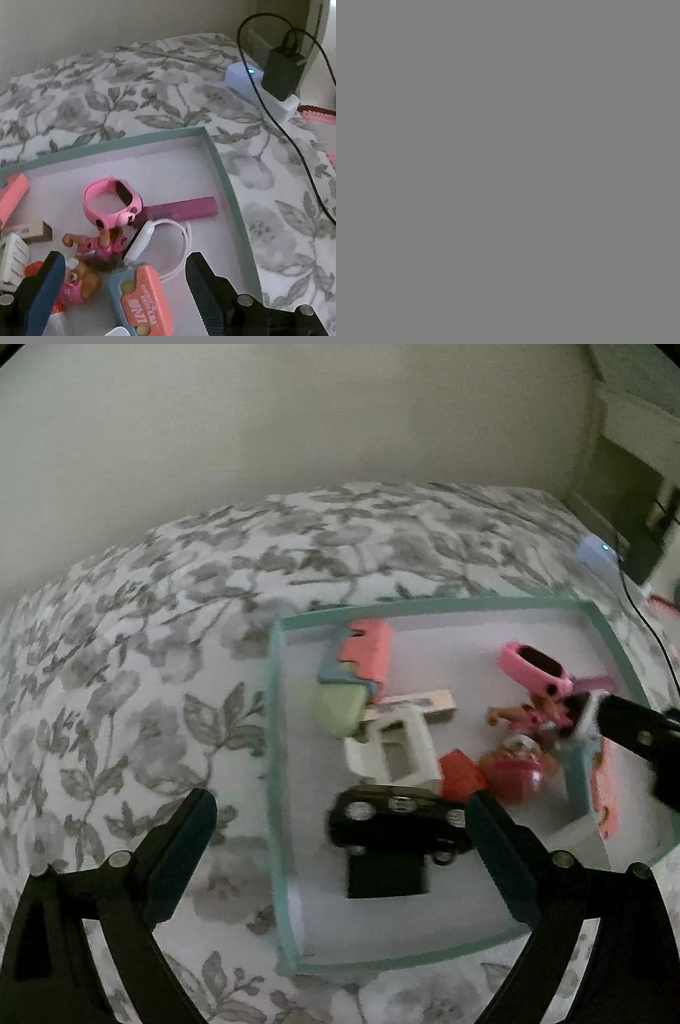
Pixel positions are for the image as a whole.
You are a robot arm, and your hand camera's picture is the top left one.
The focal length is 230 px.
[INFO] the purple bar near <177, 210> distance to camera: 8 inches
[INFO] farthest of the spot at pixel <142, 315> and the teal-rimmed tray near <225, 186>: the teal-rimmed tray near <225, 186>
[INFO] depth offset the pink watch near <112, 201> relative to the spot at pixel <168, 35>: -10 inches
